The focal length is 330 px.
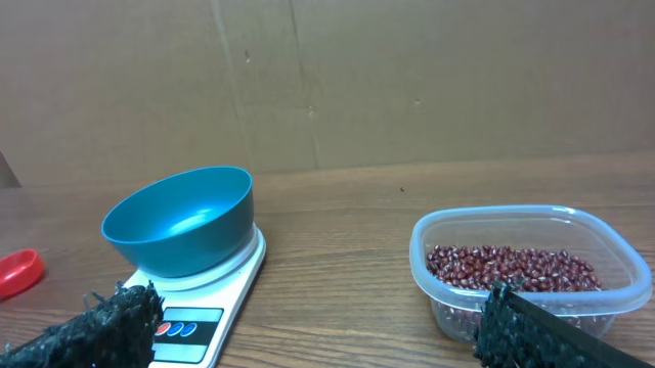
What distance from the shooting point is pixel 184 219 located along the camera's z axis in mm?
445

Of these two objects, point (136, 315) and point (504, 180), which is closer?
point (136, 315)

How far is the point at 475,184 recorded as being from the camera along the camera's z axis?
1.663 feet

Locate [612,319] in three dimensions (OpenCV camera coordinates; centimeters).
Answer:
(19.1, 9.1, 21.9)

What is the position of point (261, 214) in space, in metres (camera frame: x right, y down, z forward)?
(-0.101, 0.051, 0.530)

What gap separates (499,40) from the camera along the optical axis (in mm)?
501

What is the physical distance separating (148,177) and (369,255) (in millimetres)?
580

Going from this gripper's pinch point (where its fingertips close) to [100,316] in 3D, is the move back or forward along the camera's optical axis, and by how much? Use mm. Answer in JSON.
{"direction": "back", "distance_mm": 24}

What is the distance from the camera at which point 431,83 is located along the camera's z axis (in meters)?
0.548

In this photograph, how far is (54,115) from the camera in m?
0.728

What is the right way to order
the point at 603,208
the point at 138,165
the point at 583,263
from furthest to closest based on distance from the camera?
1. the point at 138,165
2. the point at 603,208
3. the point at 583,263

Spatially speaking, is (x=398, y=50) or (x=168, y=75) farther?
(x=168, y=75)

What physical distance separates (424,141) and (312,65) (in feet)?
0.777

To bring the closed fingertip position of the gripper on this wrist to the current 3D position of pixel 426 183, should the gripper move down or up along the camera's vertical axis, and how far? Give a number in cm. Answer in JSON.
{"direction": "up", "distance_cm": 3.3}

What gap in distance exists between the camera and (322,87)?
0.587 meters

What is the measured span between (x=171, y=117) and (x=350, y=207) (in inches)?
16.66

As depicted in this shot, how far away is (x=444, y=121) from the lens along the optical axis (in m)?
0.568

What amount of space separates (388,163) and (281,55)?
27.1cm

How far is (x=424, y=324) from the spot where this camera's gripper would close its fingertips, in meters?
0.241

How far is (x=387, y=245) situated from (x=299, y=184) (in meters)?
0.246

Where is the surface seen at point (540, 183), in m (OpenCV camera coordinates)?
(0.314, 0.002, 0.479)

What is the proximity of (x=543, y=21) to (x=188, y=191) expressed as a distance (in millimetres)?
561

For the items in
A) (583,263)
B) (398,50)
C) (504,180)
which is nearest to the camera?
(583,263)

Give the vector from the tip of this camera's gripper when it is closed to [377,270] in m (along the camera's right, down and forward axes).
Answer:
(0.058, 0.064, 0.276)

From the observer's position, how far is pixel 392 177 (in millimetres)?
573

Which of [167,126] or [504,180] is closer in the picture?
[504,180]

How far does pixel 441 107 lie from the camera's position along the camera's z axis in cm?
56.0
